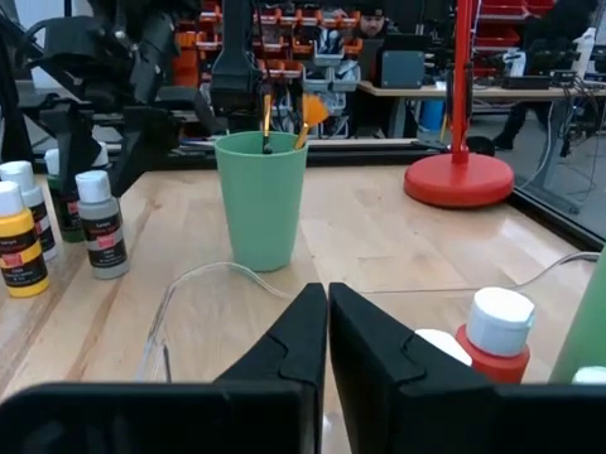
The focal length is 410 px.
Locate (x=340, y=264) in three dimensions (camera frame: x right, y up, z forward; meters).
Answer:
(0.037, -0.038, 0.420)

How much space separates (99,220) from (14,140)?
383 millimetres

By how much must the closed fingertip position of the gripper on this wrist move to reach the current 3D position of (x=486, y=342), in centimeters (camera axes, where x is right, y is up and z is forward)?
(7.9, -3.4, 8.3)

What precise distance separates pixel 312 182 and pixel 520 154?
3.423 m

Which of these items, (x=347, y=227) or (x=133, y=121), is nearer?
(x=133, y=121)

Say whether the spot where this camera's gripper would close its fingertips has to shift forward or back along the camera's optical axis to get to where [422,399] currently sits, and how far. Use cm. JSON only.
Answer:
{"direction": "back", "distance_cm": 5.8}

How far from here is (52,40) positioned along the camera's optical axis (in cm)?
31.8

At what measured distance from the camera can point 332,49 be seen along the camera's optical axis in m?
2.127

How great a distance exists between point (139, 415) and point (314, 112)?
31.6 centimetres

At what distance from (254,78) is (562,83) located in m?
2.448

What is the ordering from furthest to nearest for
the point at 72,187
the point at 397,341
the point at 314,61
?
1. the point at 314,61
2. the point at 72,187
3. the point at 397,341

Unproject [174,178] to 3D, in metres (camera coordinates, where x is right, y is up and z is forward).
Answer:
(-0.199, 0.075, 0.630)

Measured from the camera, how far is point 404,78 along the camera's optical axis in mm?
2162

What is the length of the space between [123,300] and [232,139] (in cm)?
18.1

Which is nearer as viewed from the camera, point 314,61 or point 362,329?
point 362,329

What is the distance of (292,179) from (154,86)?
0.490 ft

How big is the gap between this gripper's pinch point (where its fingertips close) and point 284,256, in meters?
0.299

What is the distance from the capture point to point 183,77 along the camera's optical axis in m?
2.412

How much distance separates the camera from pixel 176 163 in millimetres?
665

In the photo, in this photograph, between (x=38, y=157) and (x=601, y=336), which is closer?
(x=601, y=336)

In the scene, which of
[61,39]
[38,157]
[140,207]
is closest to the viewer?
[61,39]

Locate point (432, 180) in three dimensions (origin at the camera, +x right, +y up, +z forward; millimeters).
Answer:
(175, 62, 566)

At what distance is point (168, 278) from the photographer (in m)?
0.387

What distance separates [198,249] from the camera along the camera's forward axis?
0.438 meters

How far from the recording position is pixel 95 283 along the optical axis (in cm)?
37.3

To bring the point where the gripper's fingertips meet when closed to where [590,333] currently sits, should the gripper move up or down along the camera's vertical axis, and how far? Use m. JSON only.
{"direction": "down", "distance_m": 0.026}

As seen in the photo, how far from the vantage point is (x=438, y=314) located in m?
0.355
